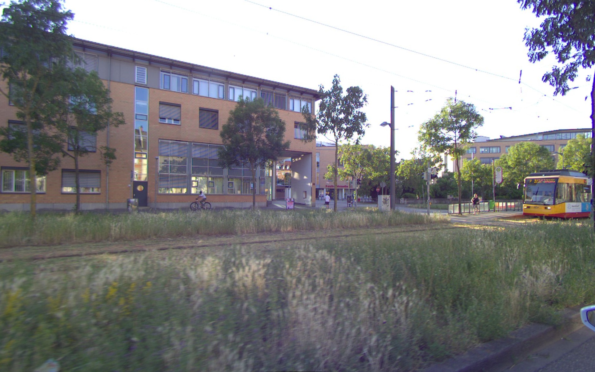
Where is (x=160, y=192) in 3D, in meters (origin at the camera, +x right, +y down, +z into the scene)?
(-13.45, 0.34, 29.58)

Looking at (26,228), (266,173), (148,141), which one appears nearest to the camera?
(26,228)

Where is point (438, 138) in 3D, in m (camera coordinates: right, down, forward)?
(10.14, -3.49, 22.36)

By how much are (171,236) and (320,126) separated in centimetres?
985

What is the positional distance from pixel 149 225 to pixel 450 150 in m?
20.7

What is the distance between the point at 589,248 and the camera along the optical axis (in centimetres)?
628

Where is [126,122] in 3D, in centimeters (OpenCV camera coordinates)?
(-1592, -578, 2806)

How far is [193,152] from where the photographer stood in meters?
31.1

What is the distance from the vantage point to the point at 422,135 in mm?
24279

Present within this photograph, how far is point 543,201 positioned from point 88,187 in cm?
3563

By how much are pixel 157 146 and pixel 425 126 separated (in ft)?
79.3

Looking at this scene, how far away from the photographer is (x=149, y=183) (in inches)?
1140

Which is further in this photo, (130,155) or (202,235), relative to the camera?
(130,155)

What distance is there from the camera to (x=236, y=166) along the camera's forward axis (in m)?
33.5

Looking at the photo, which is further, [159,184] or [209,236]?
[159,184]

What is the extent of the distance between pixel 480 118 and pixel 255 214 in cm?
1782

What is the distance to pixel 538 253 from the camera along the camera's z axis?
5.18 m

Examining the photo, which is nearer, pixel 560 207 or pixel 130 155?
pixel 560 207

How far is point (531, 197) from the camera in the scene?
21.4m

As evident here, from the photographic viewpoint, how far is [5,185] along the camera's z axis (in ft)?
79.6

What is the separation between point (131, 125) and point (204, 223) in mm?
21769

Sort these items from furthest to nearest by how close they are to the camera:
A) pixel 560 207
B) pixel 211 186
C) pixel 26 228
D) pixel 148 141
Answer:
pixel 211 186 → pixel 148 141 → pixel 560 207 → pixel 26 228

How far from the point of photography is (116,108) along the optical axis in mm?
27626
